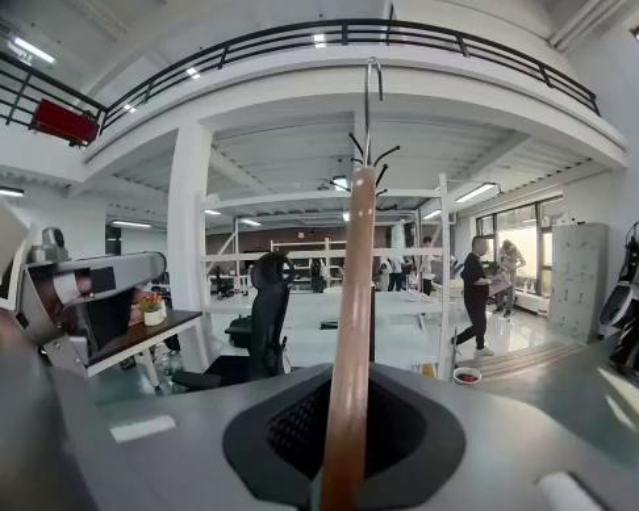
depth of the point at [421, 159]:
263 centimeters.
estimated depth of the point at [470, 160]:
239 centimeters.
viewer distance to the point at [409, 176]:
322 centimeters.
